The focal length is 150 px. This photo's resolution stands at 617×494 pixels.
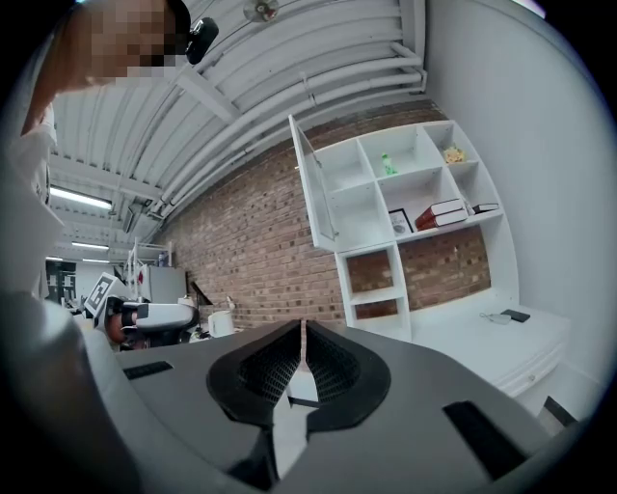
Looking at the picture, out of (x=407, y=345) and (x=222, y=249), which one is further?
(x=222, y=249)

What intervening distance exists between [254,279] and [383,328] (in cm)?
107.3

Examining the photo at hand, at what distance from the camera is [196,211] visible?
178.4cm

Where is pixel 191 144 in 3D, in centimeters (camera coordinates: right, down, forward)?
(-141.9, -128.6, 129.0)

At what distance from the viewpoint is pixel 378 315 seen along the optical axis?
0.81 m

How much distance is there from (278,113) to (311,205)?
118.5 cm

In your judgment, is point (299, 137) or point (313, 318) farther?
point (313, 318)

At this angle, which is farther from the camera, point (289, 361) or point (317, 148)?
point (317, 148)

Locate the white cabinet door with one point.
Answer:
[313,183]

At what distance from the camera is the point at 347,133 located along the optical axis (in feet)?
3.49

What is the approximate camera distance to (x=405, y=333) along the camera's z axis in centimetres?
60.3

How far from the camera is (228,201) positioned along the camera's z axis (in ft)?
4.94

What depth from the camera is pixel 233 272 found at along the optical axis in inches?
53.28

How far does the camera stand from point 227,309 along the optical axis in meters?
1.36

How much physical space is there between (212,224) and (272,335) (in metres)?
1.89

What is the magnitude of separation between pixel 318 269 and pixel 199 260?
62.14 inches

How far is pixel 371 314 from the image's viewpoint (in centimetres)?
82.9

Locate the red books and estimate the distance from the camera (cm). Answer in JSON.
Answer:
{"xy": [441, 218], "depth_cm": 50.8}

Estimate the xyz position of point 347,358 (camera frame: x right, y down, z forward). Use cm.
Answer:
(2.1, 5.7, 6.3)
